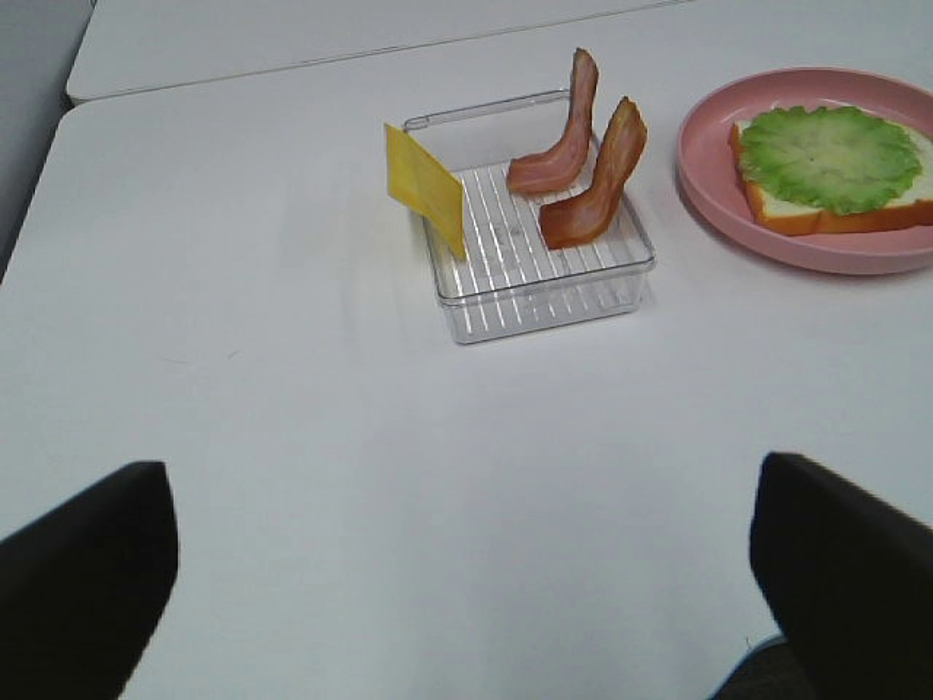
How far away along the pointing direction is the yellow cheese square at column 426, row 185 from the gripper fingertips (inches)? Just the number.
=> 15.2
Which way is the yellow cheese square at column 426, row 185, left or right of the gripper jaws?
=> left
